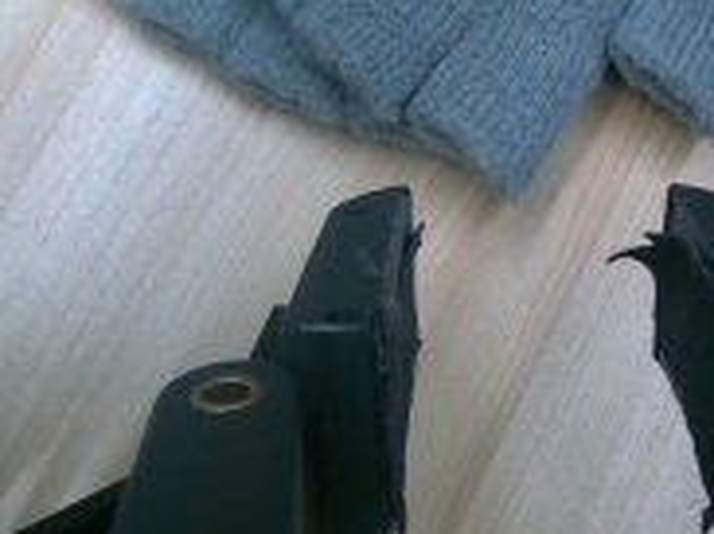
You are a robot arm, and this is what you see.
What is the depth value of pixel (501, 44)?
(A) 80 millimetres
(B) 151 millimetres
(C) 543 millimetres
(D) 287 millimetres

B

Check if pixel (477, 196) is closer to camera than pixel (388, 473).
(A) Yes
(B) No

B

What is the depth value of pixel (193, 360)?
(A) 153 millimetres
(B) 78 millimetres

A

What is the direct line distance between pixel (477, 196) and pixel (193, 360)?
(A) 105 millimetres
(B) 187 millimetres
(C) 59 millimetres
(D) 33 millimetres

C

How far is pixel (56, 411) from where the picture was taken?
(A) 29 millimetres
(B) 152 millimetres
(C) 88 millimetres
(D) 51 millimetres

B

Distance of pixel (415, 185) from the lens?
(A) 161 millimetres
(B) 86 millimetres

A

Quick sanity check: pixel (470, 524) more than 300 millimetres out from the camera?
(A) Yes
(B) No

B

